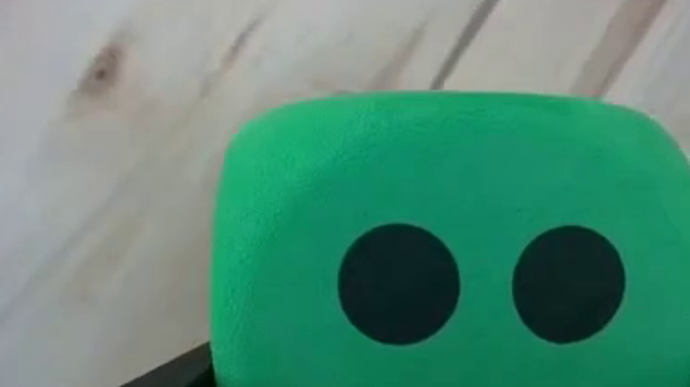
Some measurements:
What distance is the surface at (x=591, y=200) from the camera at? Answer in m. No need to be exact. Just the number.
0.08
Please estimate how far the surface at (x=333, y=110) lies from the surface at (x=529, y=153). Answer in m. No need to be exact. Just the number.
0.03
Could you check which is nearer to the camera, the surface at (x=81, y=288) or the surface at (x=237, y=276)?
surface at (x=237, y=276)
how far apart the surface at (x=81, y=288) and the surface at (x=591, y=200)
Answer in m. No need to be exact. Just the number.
0.15
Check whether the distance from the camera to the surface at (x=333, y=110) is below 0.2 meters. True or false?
true
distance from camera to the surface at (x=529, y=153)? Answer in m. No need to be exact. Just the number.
0.08
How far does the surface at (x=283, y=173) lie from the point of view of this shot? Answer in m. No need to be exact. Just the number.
0.08
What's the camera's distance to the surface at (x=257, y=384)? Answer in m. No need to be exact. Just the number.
0.08
